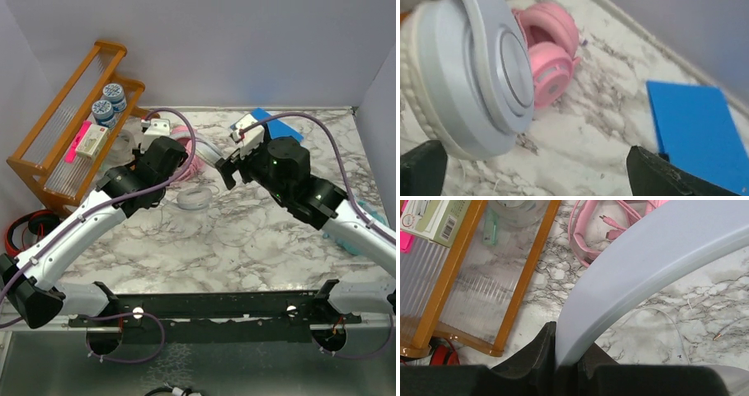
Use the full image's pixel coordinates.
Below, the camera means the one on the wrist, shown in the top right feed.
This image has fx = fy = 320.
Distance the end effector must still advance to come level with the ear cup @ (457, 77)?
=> 2.2cm
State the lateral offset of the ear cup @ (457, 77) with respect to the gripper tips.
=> 3.3cm to the left
